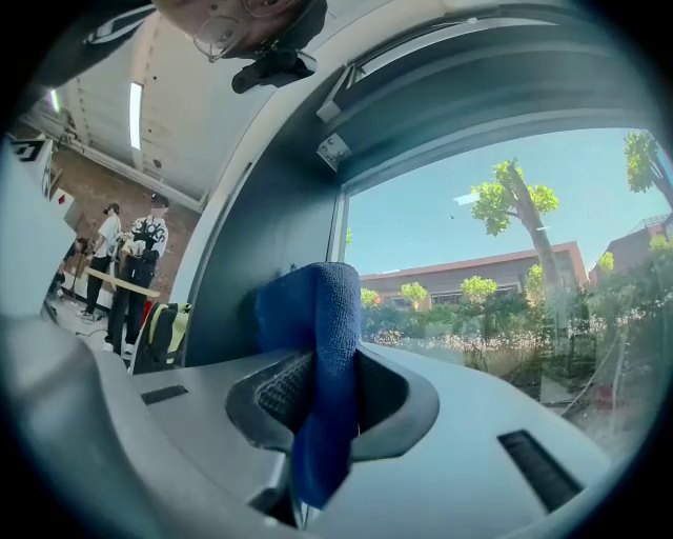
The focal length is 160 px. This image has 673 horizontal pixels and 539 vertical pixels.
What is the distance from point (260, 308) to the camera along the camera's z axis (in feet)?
0.344

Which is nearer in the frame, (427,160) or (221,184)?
(427,160)

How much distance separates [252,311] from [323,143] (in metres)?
0.225

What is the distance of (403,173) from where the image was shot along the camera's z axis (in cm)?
18.6

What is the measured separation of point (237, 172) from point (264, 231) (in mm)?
2665

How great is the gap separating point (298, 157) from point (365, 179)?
100mm

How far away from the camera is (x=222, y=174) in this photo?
2.098 metres

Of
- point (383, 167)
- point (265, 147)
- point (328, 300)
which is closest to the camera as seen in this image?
point (328, 300)

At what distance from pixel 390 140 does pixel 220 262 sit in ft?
0.760

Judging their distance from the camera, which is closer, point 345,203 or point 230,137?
point 345,203

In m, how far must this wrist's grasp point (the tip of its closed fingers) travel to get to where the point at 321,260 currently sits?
0.091

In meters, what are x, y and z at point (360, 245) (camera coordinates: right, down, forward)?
(0.029, -0.024, 0.197)

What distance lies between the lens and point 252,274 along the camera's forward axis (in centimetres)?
11.4

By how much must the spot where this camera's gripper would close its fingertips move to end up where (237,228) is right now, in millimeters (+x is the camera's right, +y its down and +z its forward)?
(-69, -81, 2)

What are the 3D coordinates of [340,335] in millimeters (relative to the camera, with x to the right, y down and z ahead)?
(2, 39, 85)

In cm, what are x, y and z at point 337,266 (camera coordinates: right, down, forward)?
(0.0, 0.1, 10.8)

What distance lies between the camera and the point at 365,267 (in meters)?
0.184

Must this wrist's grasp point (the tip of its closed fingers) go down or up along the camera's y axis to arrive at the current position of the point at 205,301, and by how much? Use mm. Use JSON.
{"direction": "up", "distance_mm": 29}

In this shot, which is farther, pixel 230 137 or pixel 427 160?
pixel 230 137

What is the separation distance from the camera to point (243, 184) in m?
0.115

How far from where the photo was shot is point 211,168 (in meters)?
2.016

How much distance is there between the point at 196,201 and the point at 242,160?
1758 mm

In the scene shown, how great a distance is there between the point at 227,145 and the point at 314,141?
2.609 meters

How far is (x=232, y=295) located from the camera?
10.0cm

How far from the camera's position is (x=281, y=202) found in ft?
0.470

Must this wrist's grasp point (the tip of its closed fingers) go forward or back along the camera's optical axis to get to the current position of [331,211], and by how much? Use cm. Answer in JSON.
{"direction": "forward", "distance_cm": 9.7}

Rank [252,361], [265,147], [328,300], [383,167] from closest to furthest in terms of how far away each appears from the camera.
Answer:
1. [252,361]
2. [328,300]
3. [265,147]
4. [383,167]
